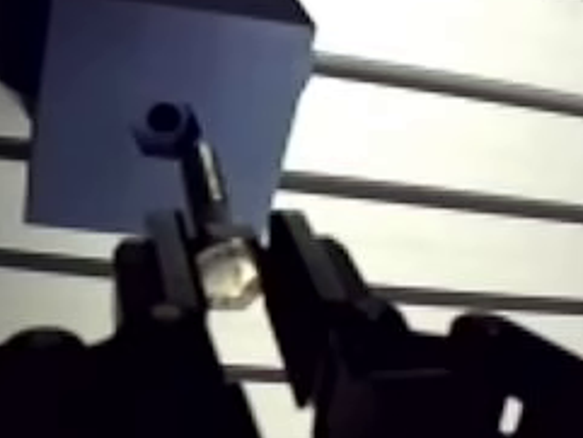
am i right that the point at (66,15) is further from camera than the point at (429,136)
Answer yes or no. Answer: No.
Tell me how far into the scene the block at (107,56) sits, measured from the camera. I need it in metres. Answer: I'd say 0.248 m.
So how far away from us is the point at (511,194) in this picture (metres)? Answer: I'd estimate 0.394 m.
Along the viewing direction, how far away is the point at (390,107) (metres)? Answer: 0.357 m from the camera.
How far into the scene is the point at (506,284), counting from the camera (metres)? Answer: Its depth is about 0.420 m.
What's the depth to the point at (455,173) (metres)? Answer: Estimated at 0.381 m.
